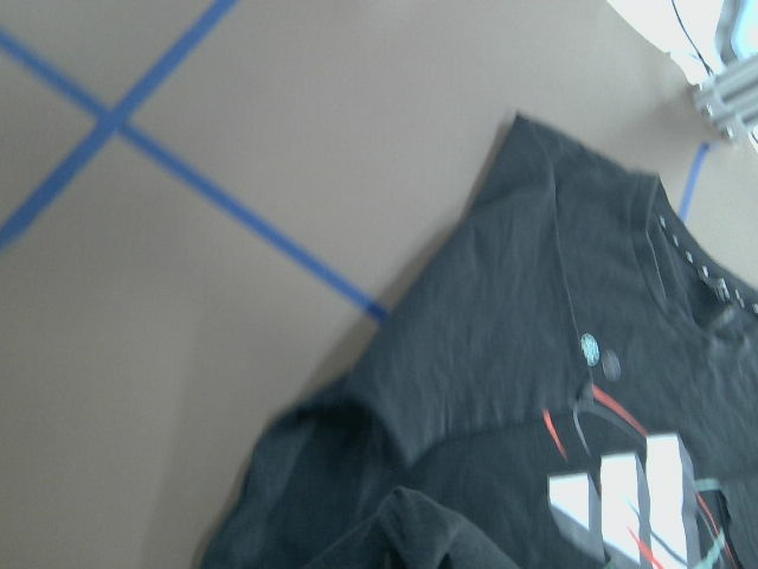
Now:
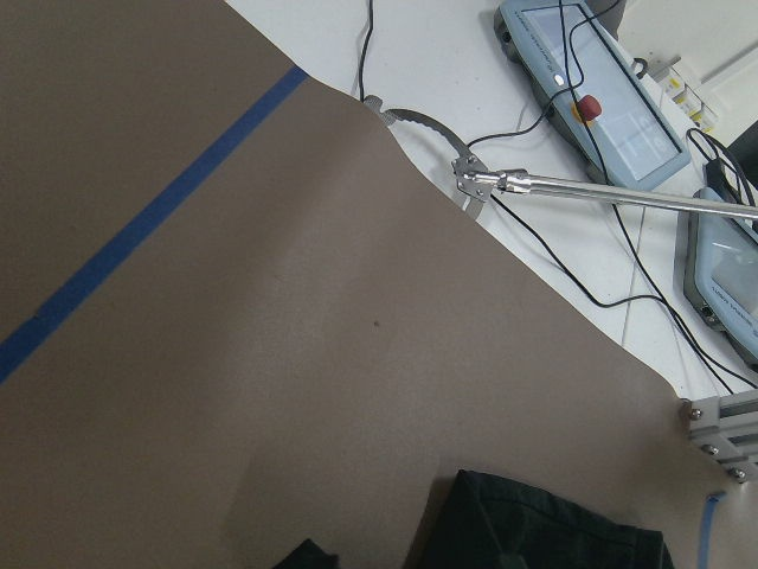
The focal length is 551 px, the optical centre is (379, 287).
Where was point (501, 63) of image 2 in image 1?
out of view
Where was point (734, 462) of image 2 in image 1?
[725, 121]
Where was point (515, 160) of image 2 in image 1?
out of view
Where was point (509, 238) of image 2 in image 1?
out of view
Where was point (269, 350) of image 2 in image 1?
out of view
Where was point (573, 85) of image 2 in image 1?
out of view
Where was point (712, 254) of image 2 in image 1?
[751, 22]
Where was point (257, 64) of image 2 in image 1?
out of view
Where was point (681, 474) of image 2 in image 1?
[682, 126]
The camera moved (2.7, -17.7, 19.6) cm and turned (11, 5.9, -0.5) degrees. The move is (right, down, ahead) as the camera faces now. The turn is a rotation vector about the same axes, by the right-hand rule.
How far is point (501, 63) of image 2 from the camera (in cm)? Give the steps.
In image 1: out of view, so can't triangulate
Depth by eye ≈ 68.0 cm
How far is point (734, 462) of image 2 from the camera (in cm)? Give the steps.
In image 1: (725, 121)
Lens distortion: small
Corrected for the turn = (725, 121) rotated by (-11, -5.9, 0.5) degrees = (641, 240)
Parallax in y = 240 − 462 = -222 px
Pixels from centre = 240 − 287 = -47 px
Depth = (focal length × move down − pixels from centre × move ahead) / parallax = (551 × (-17.7) − (-47) × 19.6) / (-222) = (-9752.7 − (-921.2)) / (-222) = -8831.5 / (-222) = 39.8 cm
